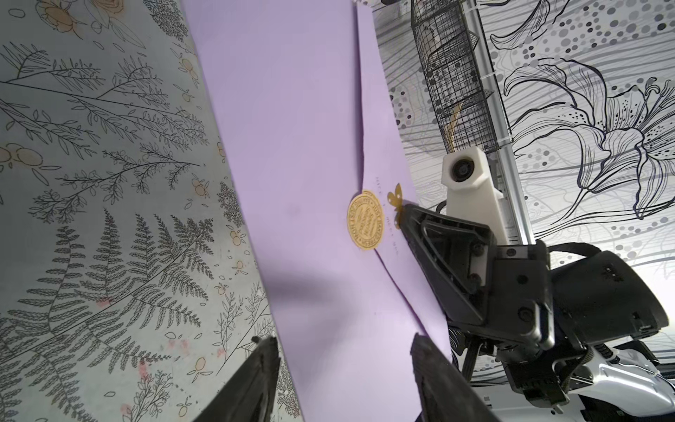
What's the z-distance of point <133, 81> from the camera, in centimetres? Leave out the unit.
19.4
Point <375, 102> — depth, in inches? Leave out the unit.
5.3
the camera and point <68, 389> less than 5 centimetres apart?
no
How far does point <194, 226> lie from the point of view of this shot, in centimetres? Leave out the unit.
21.2
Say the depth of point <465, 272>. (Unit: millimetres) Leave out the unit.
156
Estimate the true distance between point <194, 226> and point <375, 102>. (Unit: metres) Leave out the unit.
0.183
